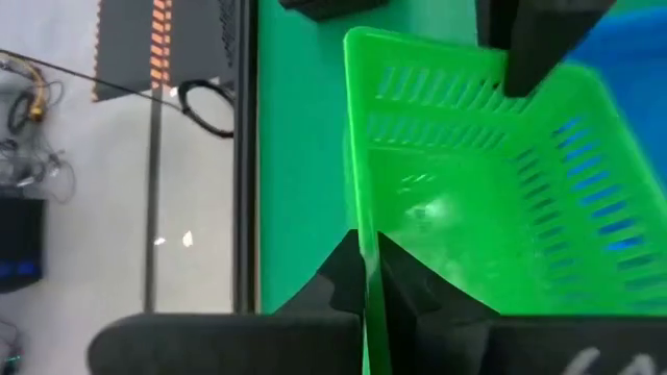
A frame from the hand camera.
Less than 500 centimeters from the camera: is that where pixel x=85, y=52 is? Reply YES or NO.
YES
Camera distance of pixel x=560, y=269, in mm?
161 millimeters
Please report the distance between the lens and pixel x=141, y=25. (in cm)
175.9 centimeters
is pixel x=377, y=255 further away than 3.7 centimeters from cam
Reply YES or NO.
YES
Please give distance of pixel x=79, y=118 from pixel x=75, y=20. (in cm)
61.3 centimeters
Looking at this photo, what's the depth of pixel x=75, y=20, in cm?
197.3 centimeters
